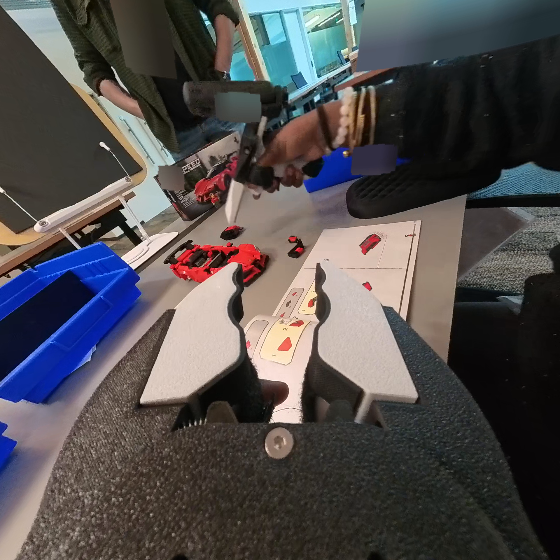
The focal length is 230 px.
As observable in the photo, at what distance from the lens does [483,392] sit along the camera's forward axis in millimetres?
162

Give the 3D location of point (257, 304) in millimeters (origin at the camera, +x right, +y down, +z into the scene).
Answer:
(-26, 29, 281)

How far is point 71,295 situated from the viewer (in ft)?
1.398

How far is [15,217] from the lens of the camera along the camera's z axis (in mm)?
434

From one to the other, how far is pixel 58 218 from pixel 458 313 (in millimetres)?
688

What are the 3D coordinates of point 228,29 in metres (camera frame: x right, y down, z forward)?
(-0.221, -1.081, 1.016)

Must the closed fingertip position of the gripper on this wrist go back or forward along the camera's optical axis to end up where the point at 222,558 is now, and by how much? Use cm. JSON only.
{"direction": "back", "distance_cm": 10.8}

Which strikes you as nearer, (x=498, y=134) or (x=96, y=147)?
(x=498, y=134)

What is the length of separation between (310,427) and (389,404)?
0.075 ft

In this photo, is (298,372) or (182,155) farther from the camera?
(182,155)

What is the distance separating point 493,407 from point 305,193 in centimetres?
44.7

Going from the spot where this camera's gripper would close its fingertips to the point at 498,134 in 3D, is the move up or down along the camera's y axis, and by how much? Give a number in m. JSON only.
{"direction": "up", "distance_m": 0.138}

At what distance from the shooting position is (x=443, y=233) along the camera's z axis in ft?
0.822

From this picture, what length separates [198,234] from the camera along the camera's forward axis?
1.865 feet

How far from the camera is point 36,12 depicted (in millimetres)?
3081

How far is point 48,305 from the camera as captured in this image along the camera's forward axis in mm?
397

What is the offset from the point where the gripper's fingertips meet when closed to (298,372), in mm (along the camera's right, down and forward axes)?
(14, 76, 26)

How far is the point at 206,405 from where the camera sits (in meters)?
0.065

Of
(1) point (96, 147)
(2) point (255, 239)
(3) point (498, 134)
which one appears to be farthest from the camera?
(1) point (96, 147)

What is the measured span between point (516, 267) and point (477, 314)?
102.0 centimetres

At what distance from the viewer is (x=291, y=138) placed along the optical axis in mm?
291

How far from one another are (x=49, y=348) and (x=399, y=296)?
0.395m

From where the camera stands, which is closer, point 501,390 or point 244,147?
point 501,390

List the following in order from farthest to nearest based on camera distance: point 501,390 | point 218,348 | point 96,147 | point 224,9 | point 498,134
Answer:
point 224,9, point 96,147, point 498,134, point 501,390, point 218,348

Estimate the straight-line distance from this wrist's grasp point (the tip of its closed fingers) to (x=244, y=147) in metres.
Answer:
0.210

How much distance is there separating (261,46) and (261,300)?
21.375 feet

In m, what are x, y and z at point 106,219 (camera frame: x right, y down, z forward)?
(-1.141, -0.397, 1.549)
